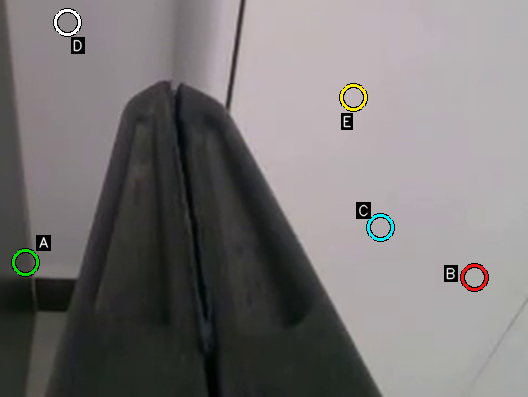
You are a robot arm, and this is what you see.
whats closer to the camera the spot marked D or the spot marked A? The spot marked D
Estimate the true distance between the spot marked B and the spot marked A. 47.9 cm
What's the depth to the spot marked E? 37.2 cm
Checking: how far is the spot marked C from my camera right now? 45.5 cm
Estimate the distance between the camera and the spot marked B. 50.7 cm
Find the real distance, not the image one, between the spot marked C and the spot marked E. 10.9 cm
